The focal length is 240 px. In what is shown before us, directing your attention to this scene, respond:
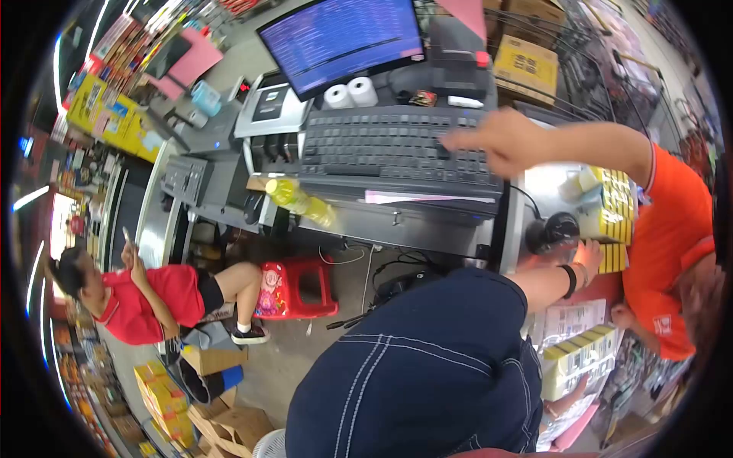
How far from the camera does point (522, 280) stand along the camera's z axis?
0.511m

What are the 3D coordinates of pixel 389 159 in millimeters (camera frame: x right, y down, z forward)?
(27, -97, 408)

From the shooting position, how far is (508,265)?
50.9cm

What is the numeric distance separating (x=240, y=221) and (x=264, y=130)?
1.115 feet

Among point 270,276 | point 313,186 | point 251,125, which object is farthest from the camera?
point 270,276

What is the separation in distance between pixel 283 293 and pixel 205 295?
83.7 cm

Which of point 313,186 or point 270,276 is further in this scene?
point 270,276

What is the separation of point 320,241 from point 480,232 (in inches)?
38.81

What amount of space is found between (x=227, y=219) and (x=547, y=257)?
101.3 centimetres

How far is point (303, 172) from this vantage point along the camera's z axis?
451 millimetres

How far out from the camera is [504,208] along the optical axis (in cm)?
57.1

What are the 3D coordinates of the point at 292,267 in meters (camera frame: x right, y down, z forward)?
(-0.476, 0.306, 1.282)

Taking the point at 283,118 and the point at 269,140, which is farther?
the point at 269,140

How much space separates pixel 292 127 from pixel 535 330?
32.01 inches

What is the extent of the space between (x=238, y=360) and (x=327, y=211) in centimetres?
165.7

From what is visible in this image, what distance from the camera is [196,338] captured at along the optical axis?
95.4 centimetres

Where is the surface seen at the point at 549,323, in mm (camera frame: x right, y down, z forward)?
(468, 293, 444)

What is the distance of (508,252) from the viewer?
0.523 metres

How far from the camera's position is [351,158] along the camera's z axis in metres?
0.431

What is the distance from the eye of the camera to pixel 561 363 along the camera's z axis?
0.250 m

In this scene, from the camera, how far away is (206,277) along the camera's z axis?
1.274 m

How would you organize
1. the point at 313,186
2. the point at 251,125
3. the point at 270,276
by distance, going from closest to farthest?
the point at 313,186
the point at 251,125
the point at 270,276
